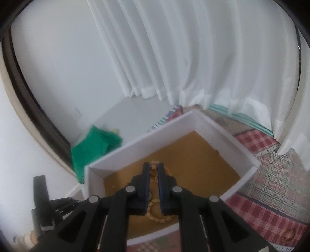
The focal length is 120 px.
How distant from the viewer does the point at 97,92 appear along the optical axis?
0.828 m

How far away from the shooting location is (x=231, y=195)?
0.613ft

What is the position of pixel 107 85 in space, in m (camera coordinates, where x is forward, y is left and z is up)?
(0.860, 0.372, 0.391)

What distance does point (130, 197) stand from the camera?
76 mm

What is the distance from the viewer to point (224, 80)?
39.8 cm

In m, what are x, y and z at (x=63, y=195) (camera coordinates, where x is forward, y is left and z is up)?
(1.032, 1.133, -0.776)

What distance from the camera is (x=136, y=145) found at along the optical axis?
412mm

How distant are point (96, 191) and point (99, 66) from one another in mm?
852

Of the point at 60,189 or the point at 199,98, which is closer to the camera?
the point at 199,98

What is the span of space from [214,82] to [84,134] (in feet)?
2.992

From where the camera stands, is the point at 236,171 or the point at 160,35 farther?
the point at 160,35

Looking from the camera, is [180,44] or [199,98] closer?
[180,44]

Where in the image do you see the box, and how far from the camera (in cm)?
(155, 133), 41.0 cm

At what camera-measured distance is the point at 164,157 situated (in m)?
0.430

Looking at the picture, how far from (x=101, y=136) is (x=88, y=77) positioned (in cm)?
50.5

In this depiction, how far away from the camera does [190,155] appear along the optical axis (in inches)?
15.78

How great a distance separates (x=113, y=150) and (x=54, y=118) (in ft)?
1.937

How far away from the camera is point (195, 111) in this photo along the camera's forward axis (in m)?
0.410
